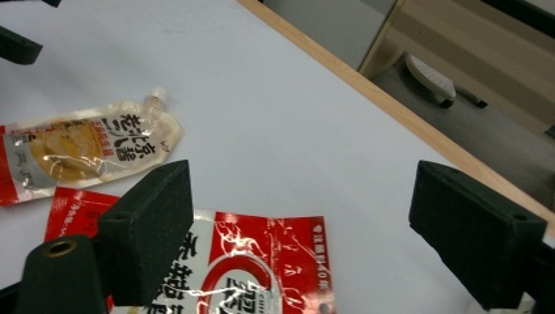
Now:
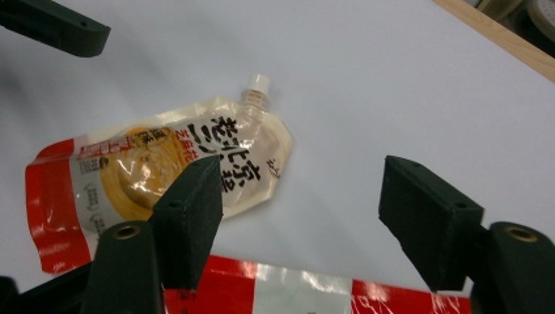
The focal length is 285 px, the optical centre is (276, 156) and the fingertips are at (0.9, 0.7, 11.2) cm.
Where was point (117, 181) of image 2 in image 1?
[42, 149]
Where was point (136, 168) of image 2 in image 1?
[58, 142]
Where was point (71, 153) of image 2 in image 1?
[3, 133]
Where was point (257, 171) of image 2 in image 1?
[153, 148]
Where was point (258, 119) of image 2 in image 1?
[156, 116]
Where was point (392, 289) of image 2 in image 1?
[241, 216]
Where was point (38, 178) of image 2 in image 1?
out of view
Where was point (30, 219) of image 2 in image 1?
out of view
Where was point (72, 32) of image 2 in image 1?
[15, 46]
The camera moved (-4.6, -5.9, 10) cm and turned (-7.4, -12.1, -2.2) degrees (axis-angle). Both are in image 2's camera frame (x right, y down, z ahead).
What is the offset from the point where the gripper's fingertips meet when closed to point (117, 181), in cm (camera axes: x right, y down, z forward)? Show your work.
Match in image 1: (42, 149)
Lens distortion: small
With the camera's turn undone = (42, 149) rotated by (7.4, 12.1, 2.2) degrees = (128, 108)
Disparity in y = 108 - 181 = -73 px
Pixels from centre = 108 - 156 = -48 px
Depth = (focal length · move down - pixels from centre · move ahead) / disparity = (285 · (-5.9) - (-48) · 10) / (-73) = (-1681.5 - (-480)) / (-73) = -1201.5 / (-73) = 16.5 cm
Right of the camera ≈ -9.4 cm
Down from the camera ≈ 1.4 cm
From the fingertips = (right, down, depth) - fingertips = (-9.4, 1.4, 16.5) - (0.9, 0.7, 11.2) = (-10.3, 0.7, 5.3) cm
Would the fingertips close on that exact spot? no
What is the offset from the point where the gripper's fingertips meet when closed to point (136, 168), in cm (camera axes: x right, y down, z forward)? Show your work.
Match in image 1: (58, 142)
Lens distortion: small
With the camera's turn undone = (58, 142) rotated by (7.4, 12.1, 2.2) degrees = (140, 102)
Disparity in y = 102 - 168 = -66 px
Pixels from centre = 102 - 156 = -54 px
Depth = (focal length · move down - pixels from centre · move ahead) / disparity = (285 · (-5.9) - (-54) · 10) / (-66) = (-1681.5 - (-540)) / (-66) = -1141.5 / (-66) = 17.3 cm
Right of the camera = (x - centre x) · depth / focal length = (136 - 276) · 17.3 / 285 = -8.5 cm
Down from the camera = (y - centre y) · depth / focal length = (168 - 156) · 17.3 / 285 = 0.7 cm
From the fingertips = (right, down, depth) - fingertips = (-8.5, 0.7, 17.3) - (0.9, 0.7, 11.2) = (-9.4, 0.0, 6.1) cm
Would the fingertips close on that exact spot? no
